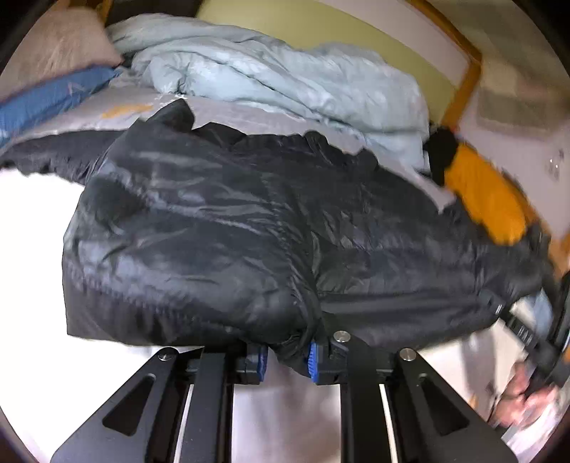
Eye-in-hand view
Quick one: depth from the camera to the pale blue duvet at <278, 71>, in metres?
0.50 metres.
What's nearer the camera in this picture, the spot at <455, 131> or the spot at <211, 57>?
The spot at <211, 57>.
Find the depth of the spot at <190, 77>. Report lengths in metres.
0.46 metres.
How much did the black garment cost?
The photo can't tell me that.
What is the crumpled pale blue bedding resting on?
It is resting on the bed, behind the black fabric.
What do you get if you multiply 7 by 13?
Multiplying 7 by 13 gives 91.
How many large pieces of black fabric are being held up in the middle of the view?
There is one large piece of black fabric being held up.
